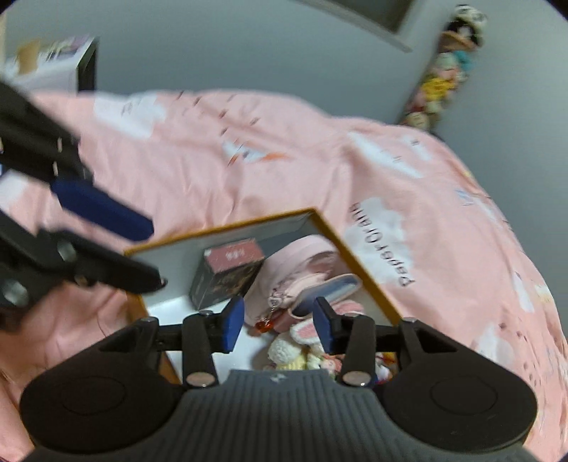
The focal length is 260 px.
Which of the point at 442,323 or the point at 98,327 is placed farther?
the point at 442,323

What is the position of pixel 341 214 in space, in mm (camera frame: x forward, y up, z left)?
(399, 38, -97)

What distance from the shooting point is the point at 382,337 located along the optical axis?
0.266ft

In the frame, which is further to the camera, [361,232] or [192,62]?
[192,62]

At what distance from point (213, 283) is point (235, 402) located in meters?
0.180

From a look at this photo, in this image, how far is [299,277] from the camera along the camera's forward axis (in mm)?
239

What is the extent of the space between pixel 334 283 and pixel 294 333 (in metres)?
0.059

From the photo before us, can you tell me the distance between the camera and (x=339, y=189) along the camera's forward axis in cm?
41.6

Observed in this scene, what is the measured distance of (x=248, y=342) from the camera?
0.257 metres

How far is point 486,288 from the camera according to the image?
13.74 inches

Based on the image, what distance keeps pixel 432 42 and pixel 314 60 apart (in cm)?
92.4

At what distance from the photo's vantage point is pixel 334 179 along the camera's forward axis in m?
0.421

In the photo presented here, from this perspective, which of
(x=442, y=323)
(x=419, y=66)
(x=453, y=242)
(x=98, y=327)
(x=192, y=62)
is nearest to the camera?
(x=98, y=327)

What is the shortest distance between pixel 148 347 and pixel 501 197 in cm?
180.9

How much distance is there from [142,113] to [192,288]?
31.1 centimetres

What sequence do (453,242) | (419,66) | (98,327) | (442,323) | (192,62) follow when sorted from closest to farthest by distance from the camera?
(98,327)
(442,323)
(453,242)
(192,62)
(419,66)

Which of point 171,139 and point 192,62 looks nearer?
point 171,139

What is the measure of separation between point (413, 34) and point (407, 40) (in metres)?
0.066

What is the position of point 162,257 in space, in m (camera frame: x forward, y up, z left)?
(0.194, -0.015, 0.092)

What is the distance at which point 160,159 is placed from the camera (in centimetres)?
29.8

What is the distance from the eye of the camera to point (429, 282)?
334mm

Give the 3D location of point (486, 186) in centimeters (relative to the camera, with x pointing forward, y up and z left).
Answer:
(126.7, 32.9, -130.9)

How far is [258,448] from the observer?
3.5 centimetres
